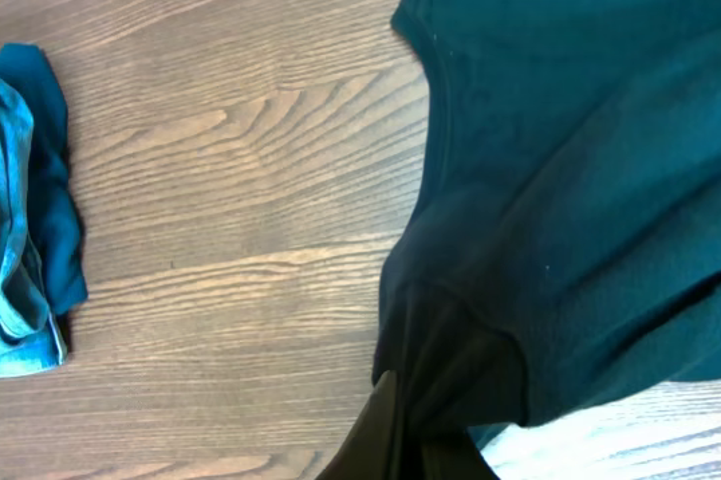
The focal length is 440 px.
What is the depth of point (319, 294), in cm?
34.1
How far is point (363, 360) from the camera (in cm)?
33.6
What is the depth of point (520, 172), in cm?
29.1
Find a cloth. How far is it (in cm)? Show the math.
Pixel: (31, 237)
Opposite edges: (34, 47), (34, 372)
Apparent size = 372 - 47 = 325 px
Actual size ≈ 27.4 cm
Distance from the camera = focal length * actual size / apparent size = 440 * 27.4 / 325 = 37.1 cm
